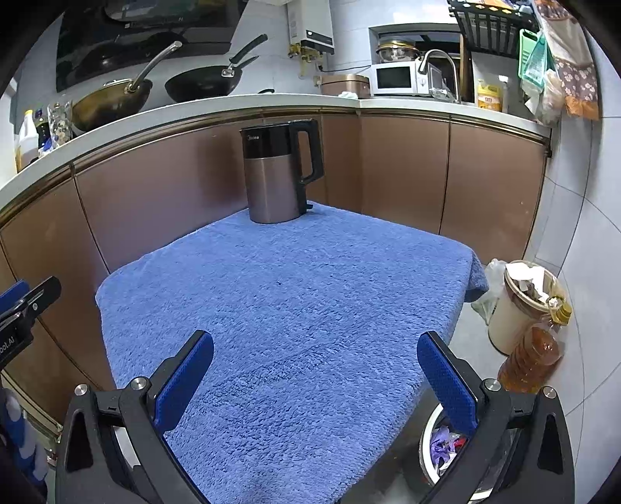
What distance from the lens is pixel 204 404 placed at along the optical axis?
19.6 centimetres

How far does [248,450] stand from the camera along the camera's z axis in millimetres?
158

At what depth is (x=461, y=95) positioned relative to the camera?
940mm

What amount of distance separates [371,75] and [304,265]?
63.21 inches

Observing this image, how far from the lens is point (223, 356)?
9.89 inches

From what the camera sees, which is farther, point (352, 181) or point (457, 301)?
point (352, 181)

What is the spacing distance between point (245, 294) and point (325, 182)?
0.754 metres

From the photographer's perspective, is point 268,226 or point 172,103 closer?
point 268,226

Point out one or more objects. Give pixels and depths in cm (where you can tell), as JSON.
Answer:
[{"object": "paper-filled cream bin", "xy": [520, 310]}, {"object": "oil bottle", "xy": [531, 353]}, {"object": "metal bin", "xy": [443, 446], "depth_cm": 35.9}]

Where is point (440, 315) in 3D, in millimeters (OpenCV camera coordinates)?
(162, 67, 275)

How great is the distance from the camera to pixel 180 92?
23.97 inches

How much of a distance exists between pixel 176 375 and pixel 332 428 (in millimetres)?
162

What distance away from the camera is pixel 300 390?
212 millimetres

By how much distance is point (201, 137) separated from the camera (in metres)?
0.507

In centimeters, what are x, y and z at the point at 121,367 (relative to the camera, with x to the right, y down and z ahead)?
(-26.5, 14.2, 22.4)

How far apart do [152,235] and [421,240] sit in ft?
2.031

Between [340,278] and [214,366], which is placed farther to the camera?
[340,278]

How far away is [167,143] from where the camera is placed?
0.443m
